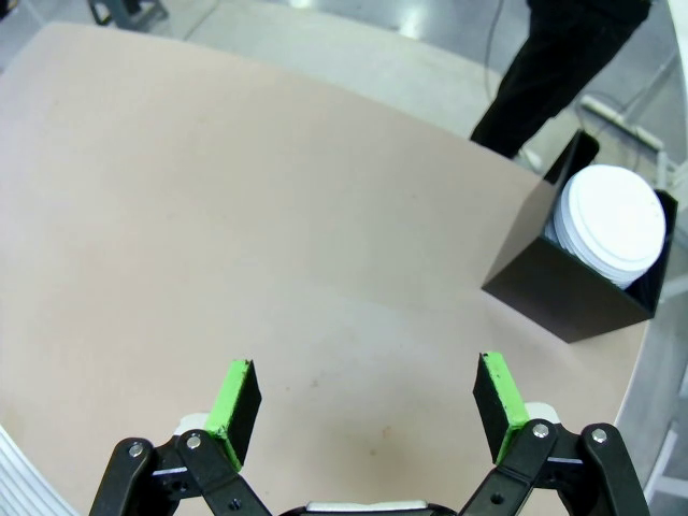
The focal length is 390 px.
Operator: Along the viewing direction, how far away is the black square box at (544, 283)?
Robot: 0.280 m
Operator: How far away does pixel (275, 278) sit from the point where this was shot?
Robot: 0.379 m
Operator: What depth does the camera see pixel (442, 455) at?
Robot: 0.324 m
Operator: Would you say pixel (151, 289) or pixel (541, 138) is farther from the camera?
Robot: pixel (541, 138)
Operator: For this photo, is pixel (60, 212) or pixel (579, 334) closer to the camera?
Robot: pixel (579, 334)
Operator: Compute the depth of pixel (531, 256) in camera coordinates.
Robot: 0.258 m
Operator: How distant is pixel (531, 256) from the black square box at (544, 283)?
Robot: 0.038 m
